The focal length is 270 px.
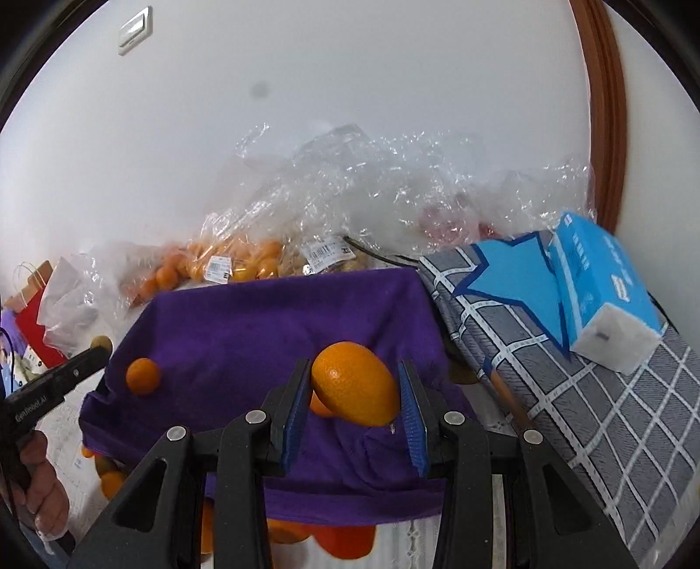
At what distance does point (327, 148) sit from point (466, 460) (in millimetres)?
378

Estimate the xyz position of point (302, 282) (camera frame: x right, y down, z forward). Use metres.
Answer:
(-0.053, -0.015, 0.265)

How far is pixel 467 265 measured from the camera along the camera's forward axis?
225 mm

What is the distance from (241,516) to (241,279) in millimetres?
312

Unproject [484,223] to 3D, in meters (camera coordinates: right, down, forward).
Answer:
(0.164, -0.094, 0.307)

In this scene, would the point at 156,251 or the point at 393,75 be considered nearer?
the point at 393,75

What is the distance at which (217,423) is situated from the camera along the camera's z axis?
178mm

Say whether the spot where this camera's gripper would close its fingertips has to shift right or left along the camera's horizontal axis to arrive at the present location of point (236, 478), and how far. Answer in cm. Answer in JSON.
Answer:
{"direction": "left", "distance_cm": 3.0}

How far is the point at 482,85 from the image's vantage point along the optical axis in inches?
10.53

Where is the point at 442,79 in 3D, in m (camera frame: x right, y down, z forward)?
(0.122, -0.306, 0.272)

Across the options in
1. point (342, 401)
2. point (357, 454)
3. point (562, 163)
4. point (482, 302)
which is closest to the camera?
point (342, 401)

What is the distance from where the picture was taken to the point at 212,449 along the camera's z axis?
0.207 feet

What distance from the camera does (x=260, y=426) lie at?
7.1cm

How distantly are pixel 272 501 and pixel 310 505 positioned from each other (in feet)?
0.069

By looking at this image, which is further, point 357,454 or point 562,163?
point 562,163

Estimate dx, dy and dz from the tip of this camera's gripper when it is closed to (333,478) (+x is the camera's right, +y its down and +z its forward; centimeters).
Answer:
(-1.5, 7.5, 1.1)

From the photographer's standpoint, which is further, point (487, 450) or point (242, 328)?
point (242, 328)

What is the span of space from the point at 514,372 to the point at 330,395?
0.383 ft

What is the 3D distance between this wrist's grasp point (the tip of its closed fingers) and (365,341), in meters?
0.093

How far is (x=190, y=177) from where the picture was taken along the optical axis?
359mm

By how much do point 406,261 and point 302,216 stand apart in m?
0.158

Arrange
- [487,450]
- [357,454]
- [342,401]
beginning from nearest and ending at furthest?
1. [487,450]
2. [342,401]
3. [357,454]

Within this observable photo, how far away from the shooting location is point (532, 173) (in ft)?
1.070

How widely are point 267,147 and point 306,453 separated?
38.3cm

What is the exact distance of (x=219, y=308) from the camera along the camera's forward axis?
0.278 m

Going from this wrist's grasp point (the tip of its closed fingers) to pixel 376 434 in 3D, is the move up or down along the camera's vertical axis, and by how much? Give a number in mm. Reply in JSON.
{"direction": "down", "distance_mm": 52}

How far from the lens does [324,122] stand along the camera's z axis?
32.0cm
